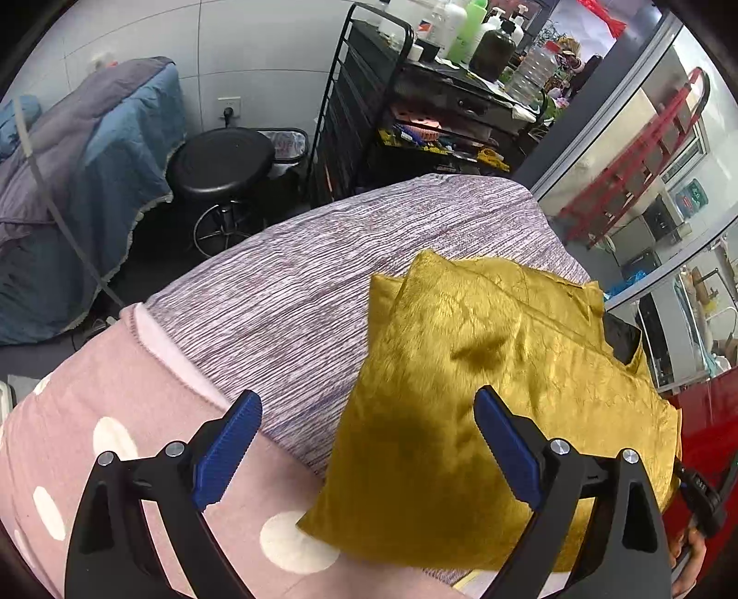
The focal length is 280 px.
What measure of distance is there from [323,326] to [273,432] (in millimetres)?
104

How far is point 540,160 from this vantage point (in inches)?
49.53

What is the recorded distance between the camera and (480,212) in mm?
322

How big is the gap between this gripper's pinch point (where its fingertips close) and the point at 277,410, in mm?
128

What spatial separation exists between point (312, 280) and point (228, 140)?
72.7 cm

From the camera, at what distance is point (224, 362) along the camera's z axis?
0.733ft

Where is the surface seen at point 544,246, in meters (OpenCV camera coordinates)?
(0.228, -0.083, 0.308)

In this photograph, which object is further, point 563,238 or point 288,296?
point 563,238

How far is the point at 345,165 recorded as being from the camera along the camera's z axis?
598 mm

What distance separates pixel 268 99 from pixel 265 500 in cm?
114.1

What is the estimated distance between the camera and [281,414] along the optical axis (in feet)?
0.723

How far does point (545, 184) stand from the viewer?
1.332 meters

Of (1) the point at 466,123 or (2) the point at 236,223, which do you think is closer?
(1) the point at 466,123

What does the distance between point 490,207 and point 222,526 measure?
0.471 m

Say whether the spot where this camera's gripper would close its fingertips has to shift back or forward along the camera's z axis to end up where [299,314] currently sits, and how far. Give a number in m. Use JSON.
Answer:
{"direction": "forward", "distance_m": 0.119}

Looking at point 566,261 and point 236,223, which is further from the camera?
point 236,223

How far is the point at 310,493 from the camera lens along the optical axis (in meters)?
0.201

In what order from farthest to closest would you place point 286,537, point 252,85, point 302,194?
point 302,194, point 252,85, point 286,537

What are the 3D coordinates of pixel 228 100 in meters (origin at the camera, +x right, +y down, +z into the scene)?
(-0.516, -0.775, 0.731)

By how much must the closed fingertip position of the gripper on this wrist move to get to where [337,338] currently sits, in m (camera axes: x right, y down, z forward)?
(-0.027, -0.010, 0.118)

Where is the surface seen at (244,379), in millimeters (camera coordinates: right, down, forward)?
(-107, 60, 222)

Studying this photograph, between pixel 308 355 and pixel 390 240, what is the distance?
0.473ft

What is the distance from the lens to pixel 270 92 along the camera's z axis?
0.749m

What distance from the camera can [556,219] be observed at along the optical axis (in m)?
1.720

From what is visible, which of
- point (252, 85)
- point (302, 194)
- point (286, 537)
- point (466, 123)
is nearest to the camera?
point (286, 537)

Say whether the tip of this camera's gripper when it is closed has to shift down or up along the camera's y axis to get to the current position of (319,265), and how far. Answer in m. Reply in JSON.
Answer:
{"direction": "up", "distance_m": 0.078}

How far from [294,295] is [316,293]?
0.069ft
